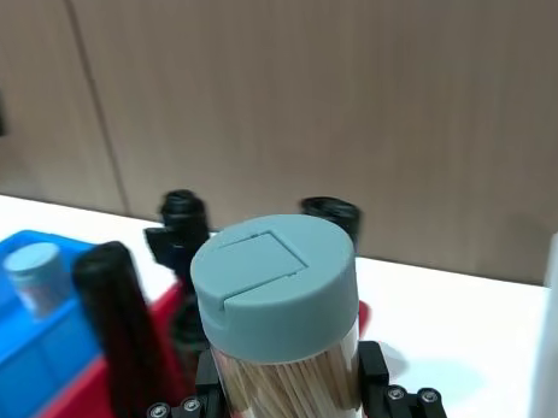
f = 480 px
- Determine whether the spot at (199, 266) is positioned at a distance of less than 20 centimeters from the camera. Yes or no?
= yes
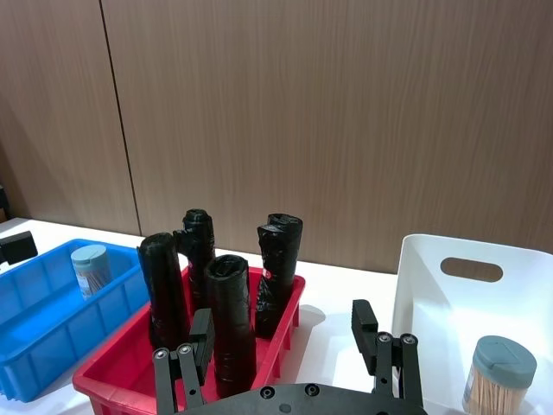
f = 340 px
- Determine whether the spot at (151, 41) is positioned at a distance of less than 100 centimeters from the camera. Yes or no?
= yes
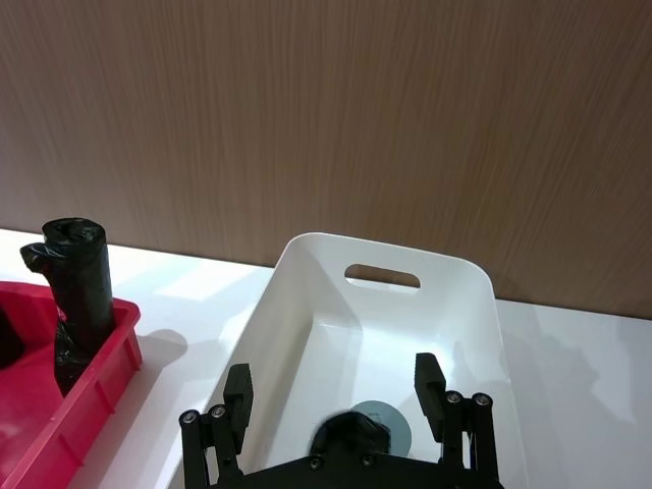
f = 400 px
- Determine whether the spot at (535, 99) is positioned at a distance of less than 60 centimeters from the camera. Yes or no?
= yes
